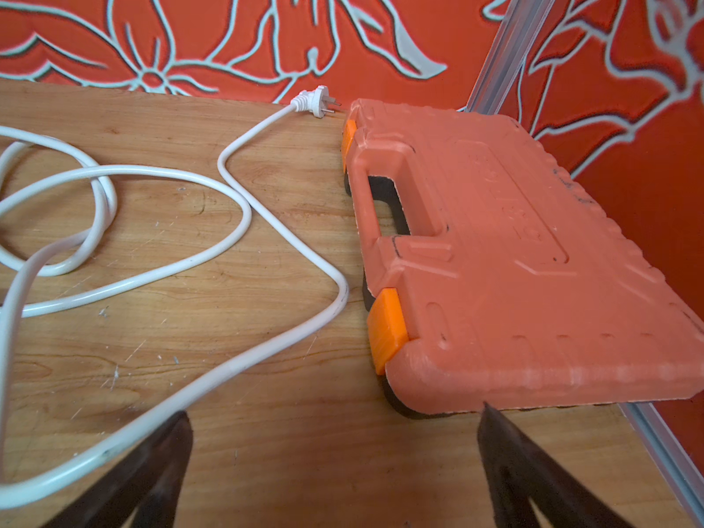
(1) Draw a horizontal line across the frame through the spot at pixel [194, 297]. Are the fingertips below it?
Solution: Yes.
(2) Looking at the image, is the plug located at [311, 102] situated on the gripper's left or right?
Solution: From what I can see, left.
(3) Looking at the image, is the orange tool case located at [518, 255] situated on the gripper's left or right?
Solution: From what I can see, right.
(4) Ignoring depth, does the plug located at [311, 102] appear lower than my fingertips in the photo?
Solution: No.
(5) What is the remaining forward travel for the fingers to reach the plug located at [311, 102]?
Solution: About 34.7 cm along the axis.
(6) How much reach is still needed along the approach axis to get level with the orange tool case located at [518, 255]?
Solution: It's 10.3 cm.
